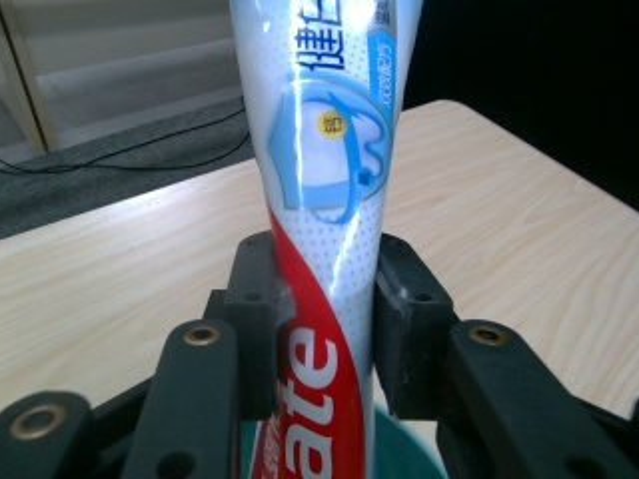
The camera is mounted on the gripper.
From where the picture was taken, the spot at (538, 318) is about 0.301 m away.
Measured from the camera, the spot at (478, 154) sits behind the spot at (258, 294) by 0.352 m.
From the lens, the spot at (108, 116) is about 1.494 m away.
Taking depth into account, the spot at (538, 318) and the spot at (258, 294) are 0.275 m apart.
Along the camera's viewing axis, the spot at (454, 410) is 0.074 m out.
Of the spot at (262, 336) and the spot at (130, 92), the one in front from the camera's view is the spot at (262, 336).
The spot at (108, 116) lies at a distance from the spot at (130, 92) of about 0.178 m.
